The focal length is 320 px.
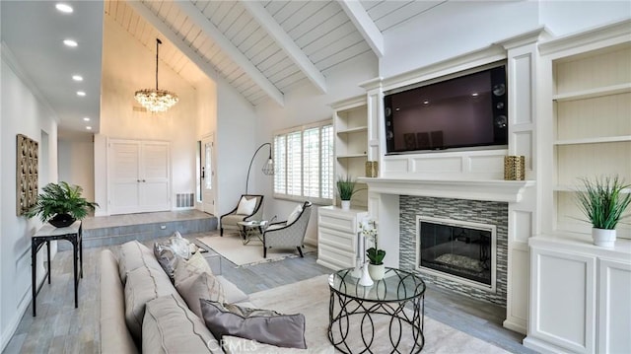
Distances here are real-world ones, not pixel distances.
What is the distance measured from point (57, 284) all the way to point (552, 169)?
572 cm

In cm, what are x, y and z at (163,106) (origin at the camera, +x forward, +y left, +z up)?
(730, 347, 162)

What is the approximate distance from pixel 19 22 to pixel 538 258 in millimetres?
4222

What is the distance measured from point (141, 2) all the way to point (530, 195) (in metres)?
7.58

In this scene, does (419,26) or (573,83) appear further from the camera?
(419,26)

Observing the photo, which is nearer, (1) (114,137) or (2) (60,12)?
(2) (60,12)

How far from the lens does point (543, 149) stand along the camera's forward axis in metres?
2.74

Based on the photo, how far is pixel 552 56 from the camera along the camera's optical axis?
2697 mm

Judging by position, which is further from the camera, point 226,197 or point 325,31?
point 226,197

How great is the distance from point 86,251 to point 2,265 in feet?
11.8

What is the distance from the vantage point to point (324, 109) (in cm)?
575

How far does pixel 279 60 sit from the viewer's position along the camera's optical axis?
5938 mm

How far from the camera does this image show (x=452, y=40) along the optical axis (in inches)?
141

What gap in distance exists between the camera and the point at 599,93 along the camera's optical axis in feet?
8.24

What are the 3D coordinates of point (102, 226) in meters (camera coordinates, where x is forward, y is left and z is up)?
(6.59, 4.39, -1.01)

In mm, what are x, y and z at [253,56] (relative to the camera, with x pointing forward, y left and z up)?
(6195, 1192, 2327)

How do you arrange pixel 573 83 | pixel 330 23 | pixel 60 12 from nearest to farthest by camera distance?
pixel 60 12
pixel 573 83
pixel 330 23

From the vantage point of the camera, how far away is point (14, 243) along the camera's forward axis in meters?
3.06

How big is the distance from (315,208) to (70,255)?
4.34m

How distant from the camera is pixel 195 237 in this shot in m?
6.95

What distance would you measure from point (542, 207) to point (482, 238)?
0.94 meters

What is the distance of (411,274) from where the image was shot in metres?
2.88

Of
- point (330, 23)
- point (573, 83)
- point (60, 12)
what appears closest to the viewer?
point (60, 12)
